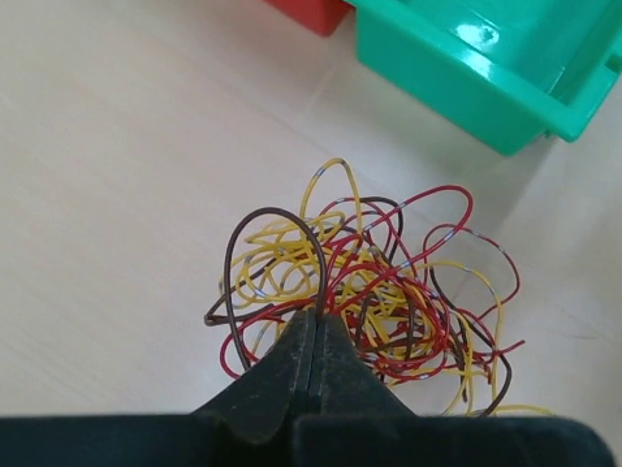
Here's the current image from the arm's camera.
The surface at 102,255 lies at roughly 0.290 meters from the camera.
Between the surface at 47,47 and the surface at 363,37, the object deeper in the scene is the surface at 47,47.
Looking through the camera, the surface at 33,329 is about 0.289 meters away.
